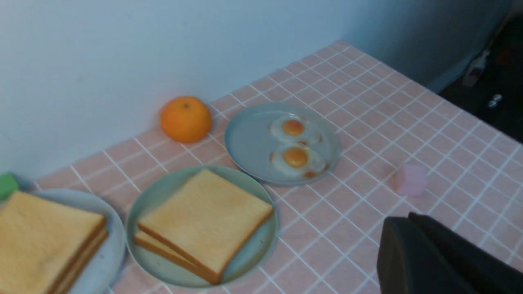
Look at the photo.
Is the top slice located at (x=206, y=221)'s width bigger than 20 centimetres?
No

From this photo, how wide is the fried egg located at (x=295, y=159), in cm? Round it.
Around 9 centimetres

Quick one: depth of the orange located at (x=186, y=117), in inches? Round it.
Around 23 inches

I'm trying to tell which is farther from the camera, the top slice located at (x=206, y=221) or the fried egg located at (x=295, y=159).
The fried egg

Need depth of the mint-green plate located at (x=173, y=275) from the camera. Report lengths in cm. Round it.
Around 45 centimetres

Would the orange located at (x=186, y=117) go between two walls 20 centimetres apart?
Yes

